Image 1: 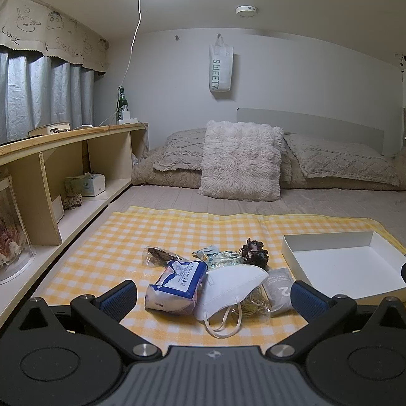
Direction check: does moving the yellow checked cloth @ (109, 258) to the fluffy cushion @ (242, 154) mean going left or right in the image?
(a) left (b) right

(b) right

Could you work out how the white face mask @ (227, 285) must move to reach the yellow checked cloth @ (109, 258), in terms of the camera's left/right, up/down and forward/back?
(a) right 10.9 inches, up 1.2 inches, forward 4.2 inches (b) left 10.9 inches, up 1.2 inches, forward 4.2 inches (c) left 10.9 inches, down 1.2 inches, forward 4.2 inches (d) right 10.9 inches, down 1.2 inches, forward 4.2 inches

(b) left 10.9 inches, up 1.2 inches, forward 4.2 inches

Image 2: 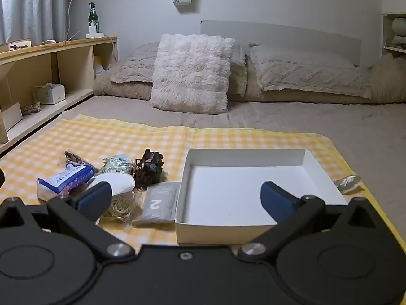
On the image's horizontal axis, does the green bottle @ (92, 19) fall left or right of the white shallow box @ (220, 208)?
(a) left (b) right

(a) left

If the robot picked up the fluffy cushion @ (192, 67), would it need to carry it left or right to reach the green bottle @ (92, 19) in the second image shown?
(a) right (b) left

(b) left

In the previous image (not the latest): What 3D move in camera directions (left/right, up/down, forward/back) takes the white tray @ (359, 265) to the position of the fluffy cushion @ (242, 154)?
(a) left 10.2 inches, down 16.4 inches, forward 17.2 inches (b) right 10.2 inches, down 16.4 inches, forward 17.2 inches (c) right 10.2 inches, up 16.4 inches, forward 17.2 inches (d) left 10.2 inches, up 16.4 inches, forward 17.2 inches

(d) left 10.2 inches, up 16.4 inches, forward 17.2 inches

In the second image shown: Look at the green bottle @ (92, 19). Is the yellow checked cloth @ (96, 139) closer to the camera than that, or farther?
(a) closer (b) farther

(a) closer

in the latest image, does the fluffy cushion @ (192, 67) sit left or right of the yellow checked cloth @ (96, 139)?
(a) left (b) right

(b) right

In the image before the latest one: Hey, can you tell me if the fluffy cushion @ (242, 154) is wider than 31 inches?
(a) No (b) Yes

(a) No

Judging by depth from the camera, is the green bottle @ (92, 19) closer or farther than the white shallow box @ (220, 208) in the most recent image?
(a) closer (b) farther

(b) farther

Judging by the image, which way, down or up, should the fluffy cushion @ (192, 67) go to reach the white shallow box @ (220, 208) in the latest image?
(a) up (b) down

(b) down

